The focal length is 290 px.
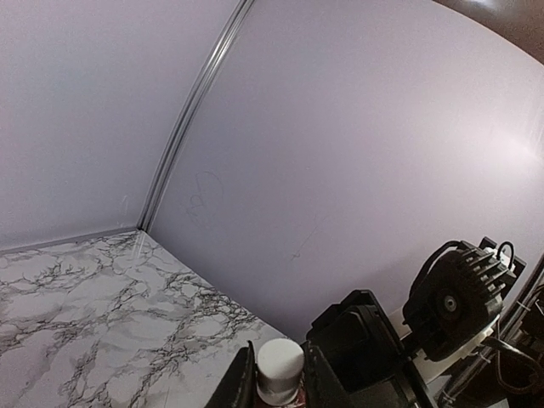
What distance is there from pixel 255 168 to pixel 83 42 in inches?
19.52

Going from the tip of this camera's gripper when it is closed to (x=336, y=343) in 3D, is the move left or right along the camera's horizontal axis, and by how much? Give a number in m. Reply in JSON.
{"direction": "right", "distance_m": 0.030}

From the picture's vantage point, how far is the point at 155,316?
51.0 cm

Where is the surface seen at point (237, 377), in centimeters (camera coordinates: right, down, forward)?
(-1.1, 4.7, 7.0)

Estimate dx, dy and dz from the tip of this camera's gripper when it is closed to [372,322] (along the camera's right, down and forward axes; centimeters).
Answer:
(5.5, 1.3, 6.0)

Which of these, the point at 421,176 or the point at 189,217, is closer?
the point at 421,176

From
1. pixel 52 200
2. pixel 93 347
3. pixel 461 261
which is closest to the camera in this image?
pixel 461 261

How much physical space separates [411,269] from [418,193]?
17.7 centimetres

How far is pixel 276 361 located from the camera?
0.270 ft

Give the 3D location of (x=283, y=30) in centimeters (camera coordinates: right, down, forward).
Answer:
(1.6, -47.7, 66.2)

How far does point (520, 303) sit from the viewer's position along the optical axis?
0.500 metres

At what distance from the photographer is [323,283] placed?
68.1 cm

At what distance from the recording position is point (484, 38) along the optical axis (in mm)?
494

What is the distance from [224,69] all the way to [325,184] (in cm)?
42.4

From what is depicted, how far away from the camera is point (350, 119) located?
0.629m

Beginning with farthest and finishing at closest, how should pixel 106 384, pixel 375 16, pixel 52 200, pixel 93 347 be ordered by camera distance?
pixel 375 16 > pixel 52 200 > pixel 93 347 > pixel 106 384

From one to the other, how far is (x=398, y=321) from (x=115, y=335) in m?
0.462

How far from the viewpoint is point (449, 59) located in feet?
1.755

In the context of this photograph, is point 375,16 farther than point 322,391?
Yes

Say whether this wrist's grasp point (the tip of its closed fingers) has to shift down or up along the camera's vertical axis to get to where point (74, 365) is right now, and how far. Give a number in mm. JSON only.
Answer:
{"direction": "down", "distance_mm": 180}

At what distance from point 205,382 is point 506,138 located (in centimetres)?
80.5

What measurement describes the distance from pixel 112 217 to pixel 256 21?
0.675m

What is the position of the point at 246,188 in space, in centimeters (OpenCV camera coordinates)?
(-8.0, -5.5, 72.8)

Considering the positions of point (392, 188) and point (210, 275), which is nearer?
point (392, 188)

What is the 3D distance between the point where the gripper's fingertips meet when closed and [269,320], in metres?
0.686

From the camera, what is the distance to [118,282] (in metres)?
0.537

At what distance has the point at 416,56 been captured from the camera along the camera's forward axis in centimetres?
56.1
